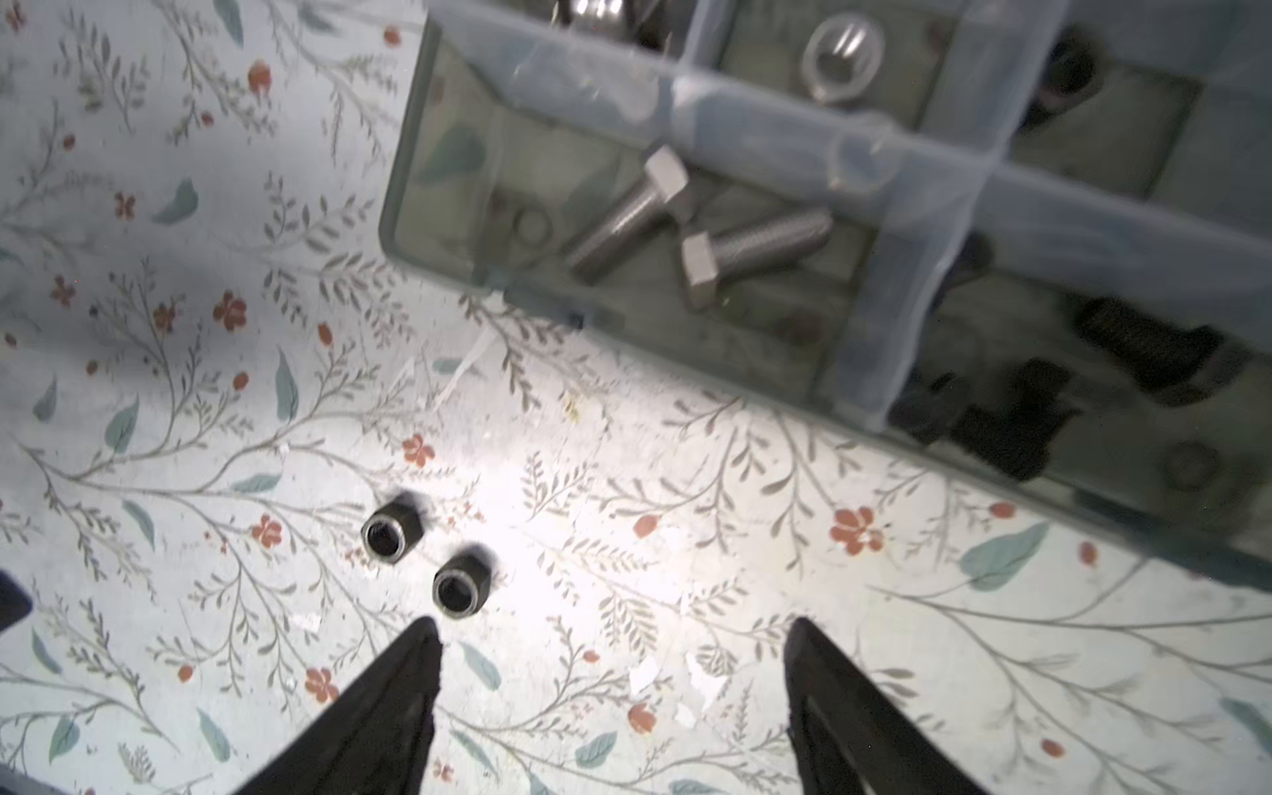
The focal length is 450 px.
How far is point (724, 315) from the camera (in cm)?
16.7
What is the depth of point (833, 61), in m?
0.150
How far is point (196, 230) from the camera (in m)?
0.199
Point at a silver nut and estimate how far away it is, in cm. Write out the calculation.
Pixel: (843, 58)
Edges: (807, 42), (875, 76)
Apparent size = sqrt((875 - 807)^2 + (76 - 42)^2) = 76 px
True size: about 2.4 cm
Depth = focal length * true size / apparent size = 450 * 2.4 / 76 = 14.2 cm
